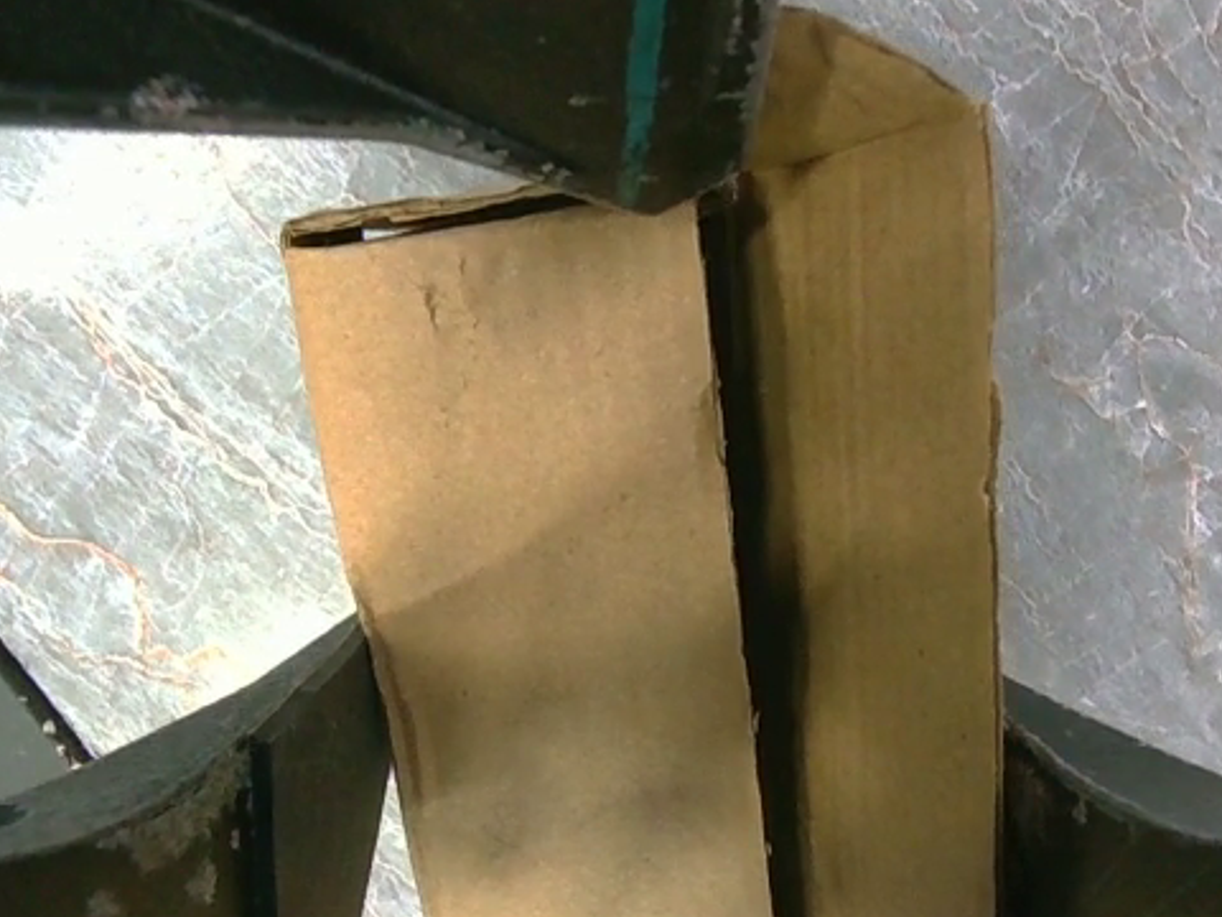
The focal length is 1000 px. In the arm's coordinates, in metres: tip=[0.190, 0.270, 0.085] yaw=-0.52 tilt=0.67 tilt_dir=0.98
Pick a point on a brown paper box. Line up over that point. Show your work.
Brown paper box: at (512, 398)
Going straight down, the gripper lands at: (627, 625)
Gap right in the picture ≈ -0.015 m
Gap up in the picture ≈ 0.038 m
Picture right, in the arm's axes = (cos(yaw), sin(yaw)) = (cos(-0.52), sin(-0.52)) = (0.868, -0.497)
Picture up, in the arm's axes = (-sin(yaw), cos(yaw)) = (0.497, 0.868)
Move = gap right × picture right + gap up × picture up = -0.015 × (0.868, -0.497) + 0.038 × (0.497, 0.868) = (0.006, 0.040) m
Goal = tip + move = (0.190, 0.270) + (0.006, 0.040) = (0.196, 0.310) m
Distance to move = √(0.006² + 0.040²) = 0.040 m
Already lined up (within 0.02 m)? 0.040 ≥ 0.02, so no
